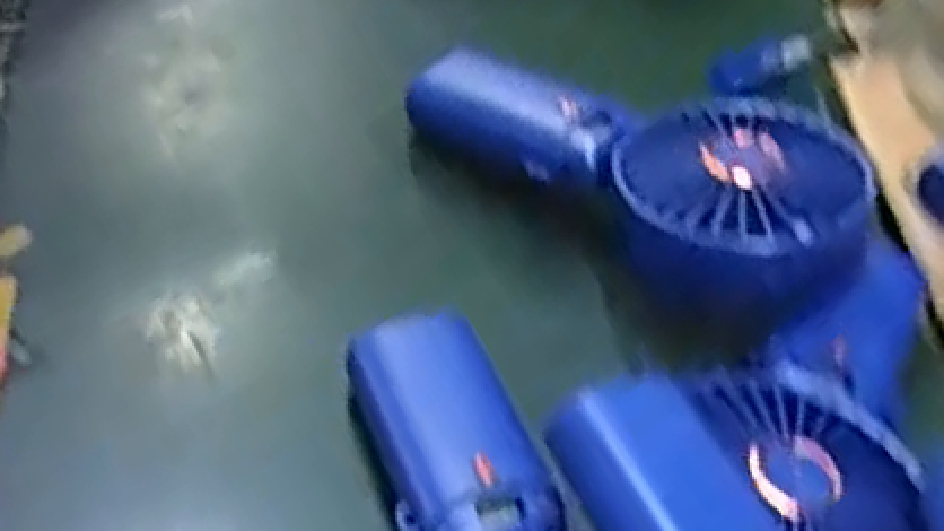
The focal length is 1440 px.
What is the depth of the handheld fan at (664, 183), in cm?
54.2
